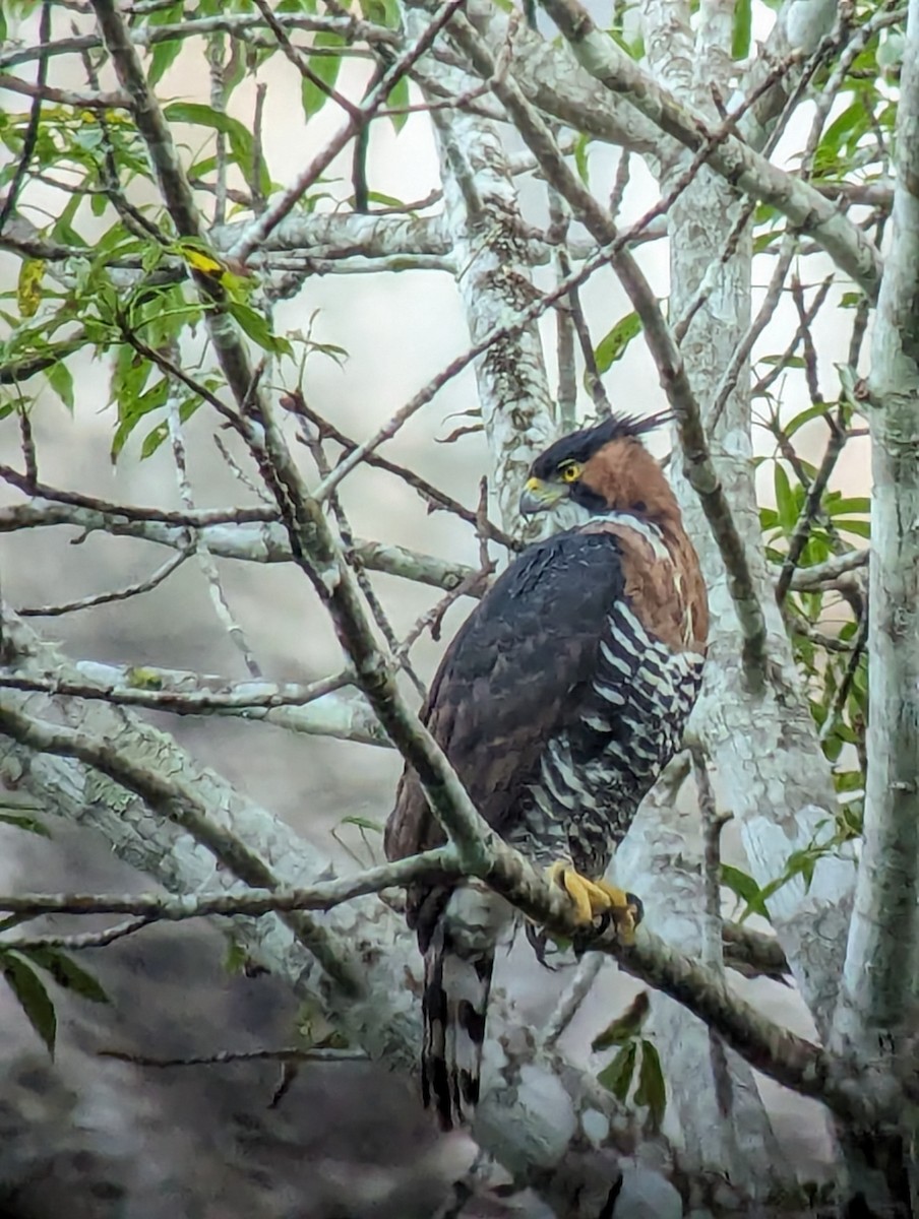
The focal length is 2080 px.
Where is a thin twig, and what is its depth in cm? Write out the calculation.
Pixel: (243, 1055)
Endpoints: (99, 1055), (367, 1055)
Size in pixels = 367 − 99 = 268 px
True size ≈ 22.0 cm
Distance from the camera = focal length × true size / size in pixels = 2080 × 22.0 / 268 = 170.7 cm
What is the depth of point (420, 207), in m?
2.042
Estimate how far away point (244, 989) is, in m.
1.721
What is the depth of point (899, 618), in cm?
164.7
